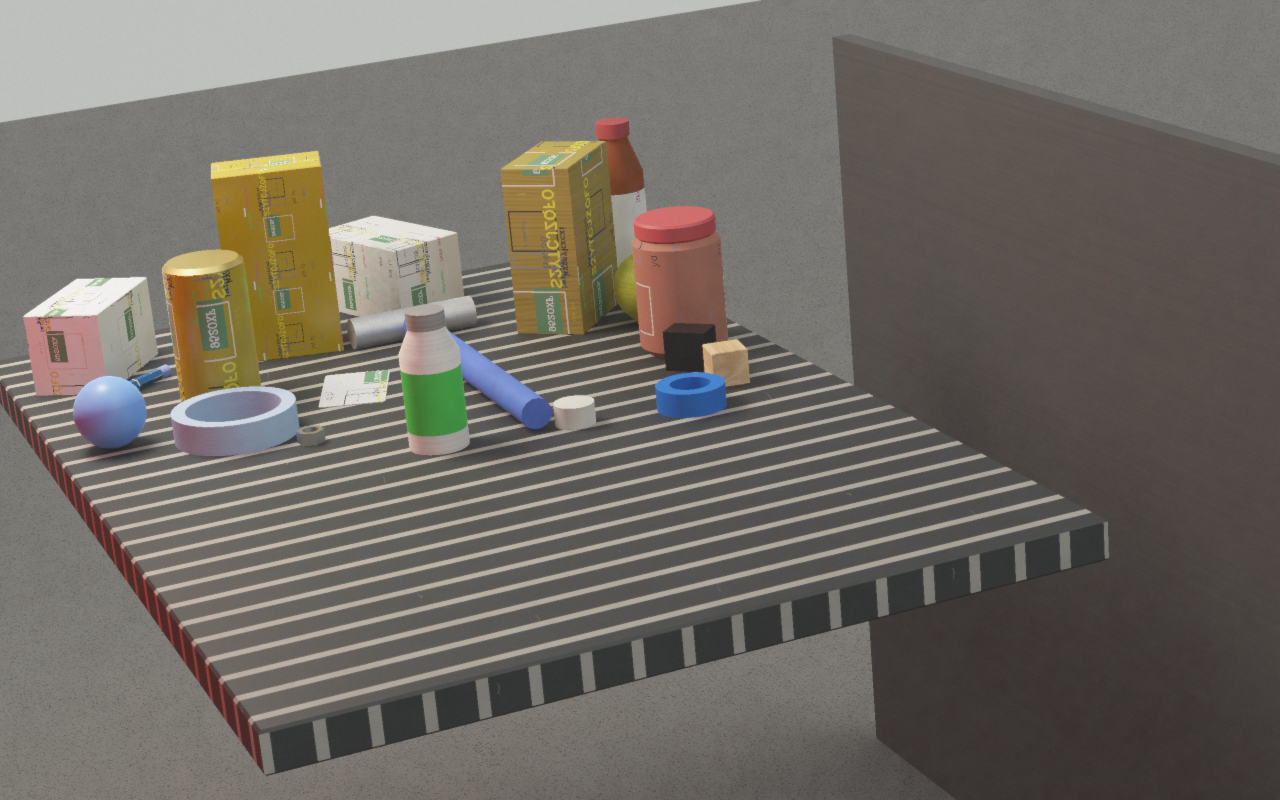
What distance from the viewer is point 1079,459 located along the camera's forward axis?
2.320 meters

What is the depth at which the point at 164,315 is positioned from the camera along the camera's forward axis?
4.714 meters

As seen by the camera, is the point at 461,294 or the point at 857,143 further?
the point at 857,143

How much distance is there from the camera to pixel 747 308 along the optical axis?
444.0 centimetres

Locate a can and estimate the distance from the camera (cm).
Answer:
(210,322), 210.9 cm

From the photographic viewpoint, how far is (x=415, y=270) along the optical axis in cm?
232.4

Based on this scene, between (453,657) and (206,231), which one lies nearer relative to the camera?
(453,657)

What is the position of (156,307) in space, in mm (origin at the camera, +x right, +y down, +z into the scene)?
(-876, -168, 4770)

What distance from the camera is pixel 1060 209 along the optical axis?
2265 millimetres

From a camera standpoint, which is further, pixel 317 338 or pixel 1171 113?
pixel 1171 113

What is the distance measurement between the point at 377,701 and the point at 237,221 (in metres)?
0.757

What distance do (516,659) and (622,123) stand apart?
0.831 metres

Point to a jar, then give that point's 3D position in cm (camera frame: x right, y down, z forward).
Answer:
[677, 273], at (3.0, -10.3, 214.1)

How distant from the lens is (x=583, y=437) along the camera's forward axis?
6.565ft

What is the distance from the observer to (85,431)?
6.726 ft

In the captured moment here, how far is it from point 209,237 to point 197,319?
3.184 meters

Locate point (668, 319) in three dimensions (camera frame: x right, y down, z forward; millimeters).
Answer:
(23, -66, 2155)

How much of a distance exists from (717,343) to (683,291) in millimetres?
67

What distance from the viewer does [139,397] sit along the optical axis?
6.762ft
